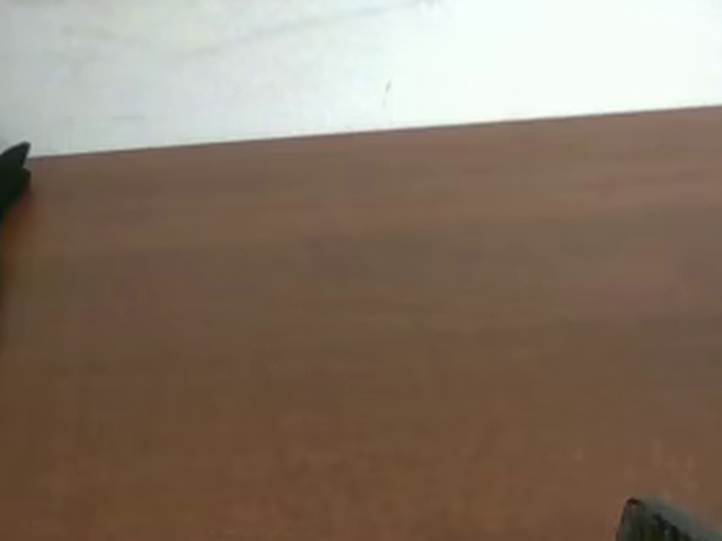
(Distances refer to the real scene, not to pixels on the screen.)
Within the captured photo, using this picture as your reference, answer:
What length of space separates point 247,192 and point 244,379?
0.629 ft

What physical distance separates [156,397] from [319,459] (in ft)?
0.274

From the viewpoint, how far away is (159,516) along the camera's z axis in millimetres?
319

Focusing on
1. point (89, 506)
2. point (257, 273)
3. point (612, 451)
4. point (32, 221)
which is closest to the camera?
point (89, 506)

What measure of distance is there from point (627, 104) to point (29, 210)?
17.47 inches

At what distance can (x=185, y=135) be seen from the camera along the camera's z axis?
2.009ft

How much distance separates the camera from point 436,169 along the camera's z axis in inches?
22.84

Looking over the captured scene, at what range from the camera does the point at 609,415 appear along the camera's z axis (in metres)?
0.379

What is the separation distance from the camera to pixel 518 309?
44.5 cm

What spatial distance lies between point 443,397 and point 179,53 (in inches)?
12.97

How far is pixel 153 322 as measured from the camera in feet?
1.402

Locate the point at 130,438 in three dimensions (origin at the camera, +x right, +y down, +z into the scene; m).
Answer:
(-0.100, 0.073, 0.354)

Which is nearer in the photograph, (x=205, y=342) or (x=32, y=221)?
(x=205, y=342)

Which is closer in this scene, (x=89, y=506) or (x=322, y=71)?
(x=89, y=506)

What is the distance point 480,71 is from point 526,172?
9.6 centimetres

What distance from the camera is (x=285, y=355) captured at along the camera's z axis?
40.6cm

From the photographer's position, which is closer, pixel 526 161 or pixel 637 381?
pixel 637 381

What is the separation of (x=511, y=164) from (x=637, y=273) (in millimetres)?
141

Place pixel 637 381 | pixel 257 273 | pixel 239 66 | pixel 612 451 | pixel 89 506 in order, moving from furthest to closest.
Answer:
1. pixel 239 66
2. pixel 257 273
3. pixel 637 381
4. pixel 612 451
5. pixel 89 506

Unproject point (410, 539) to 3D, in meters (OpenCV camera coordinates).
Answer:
(0.017, 0.098, 0.317)

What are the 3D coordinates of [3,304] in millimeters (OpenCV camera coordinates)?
(-196, 19, 438)

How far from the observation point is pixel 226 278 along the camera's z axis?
463 millimetres

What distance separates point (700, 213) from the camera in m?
0.534
